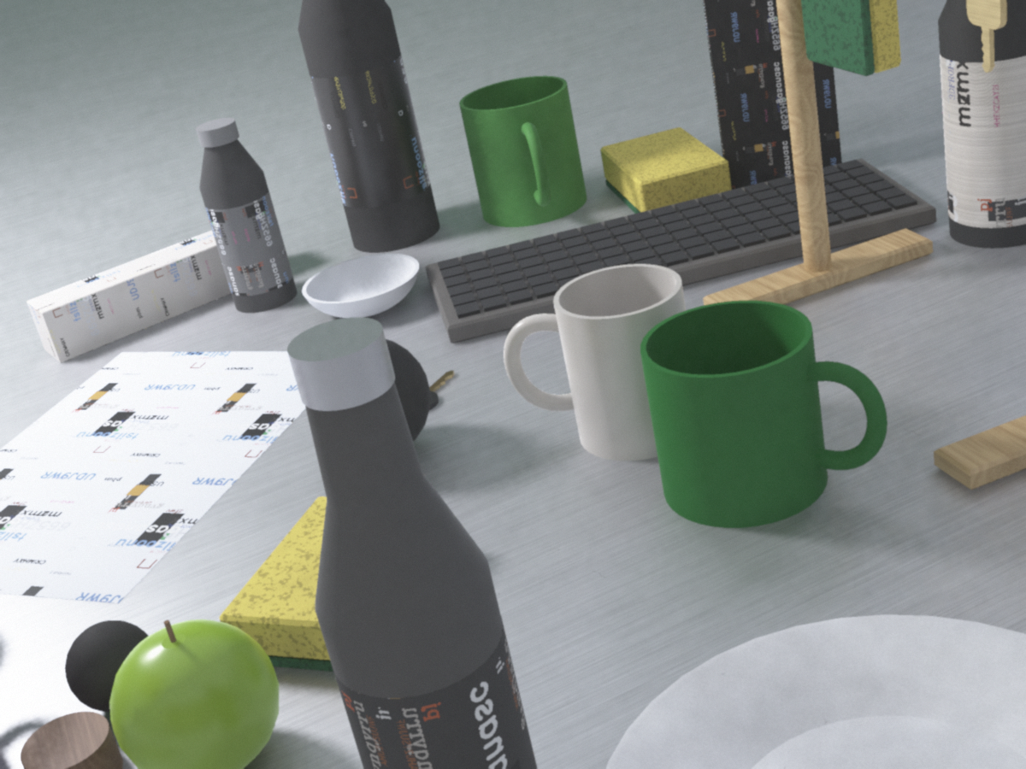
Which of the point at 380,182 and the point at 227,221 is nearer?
the point at 227,221

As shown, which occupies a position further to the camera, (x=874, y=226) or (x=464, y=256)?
(x=464, y=256)

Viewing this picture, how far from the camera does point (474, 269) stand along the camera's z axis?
105.0cm

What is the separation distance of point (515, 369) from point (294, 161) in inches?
28.60

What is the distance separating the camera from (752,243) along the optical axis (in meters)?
0.997

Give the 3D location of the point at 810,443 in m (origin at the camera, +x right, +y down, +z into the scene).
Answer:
(0.150, 0.030, 0.706)

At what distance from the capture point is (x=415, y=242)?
117.1 centimetres

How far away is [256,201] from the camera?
1.070 metres

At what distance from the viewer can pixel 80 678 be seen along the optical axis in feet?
2.133

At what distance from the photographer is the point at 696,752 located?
0.557 metres

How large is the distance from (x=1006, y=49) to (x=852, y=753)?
52.1cm

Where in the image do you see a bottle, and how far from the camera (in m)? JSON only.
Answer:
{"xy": [243, 220], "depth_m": 1.069}

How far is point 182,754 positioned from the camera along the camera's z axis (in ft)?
1.902

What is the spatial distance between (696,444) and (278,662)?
230mm

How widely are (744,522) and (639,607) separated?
0.079m

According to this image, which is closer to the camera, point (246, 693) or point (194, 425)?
point (246, 693)

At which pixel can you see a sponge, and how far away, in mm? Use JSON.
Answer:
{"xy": [663, 170], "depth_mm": 1114}

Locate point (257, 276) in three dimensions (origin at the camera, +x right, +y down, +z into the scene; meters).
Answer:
(-0.198, -0.084, 1.089)

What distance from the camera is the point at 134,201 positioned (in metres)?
1.448
